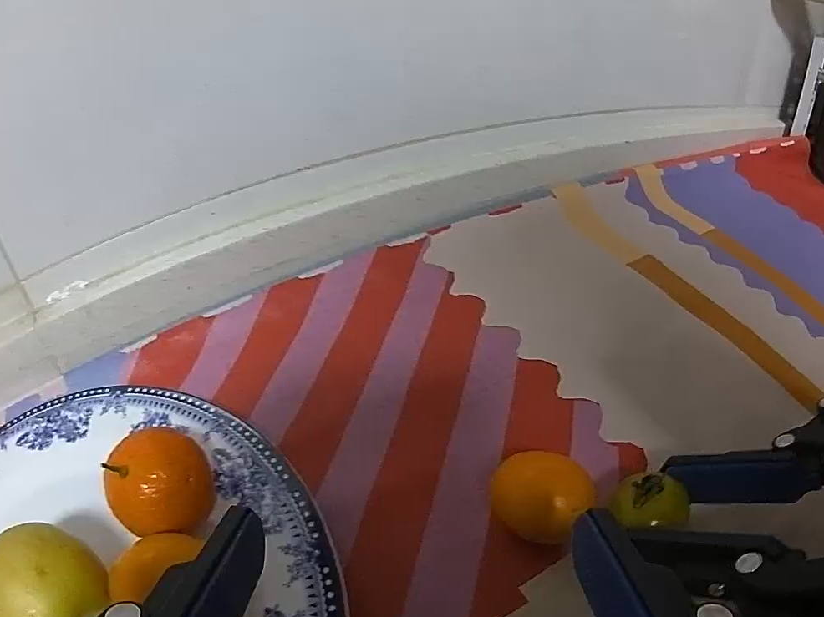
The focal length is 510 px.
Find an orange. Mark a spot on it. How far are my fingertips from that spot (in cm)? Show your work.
Where the fingertips would meet: pixel (416, 513), depth ~ 13.1 cm
Orange: pixel (537, 489), depth ~ 16.2 cm
Ahead = object depth - fingertip depth = 16.2 - 13.1 = 3.1 cm
Right of the fingertips ~ 3.9 cm
Down from the fingertips ~ 0.1 cm
Total distance = sqrt(ahead**2 + right**2 + down**2) = sqrt(3.1**2 + 3.9**2 + 0.1**2) = 5.0 cm
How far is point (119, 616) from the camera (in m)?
0.070
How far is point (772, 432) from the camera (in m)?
0.198
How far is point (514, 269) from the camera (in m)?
0.277
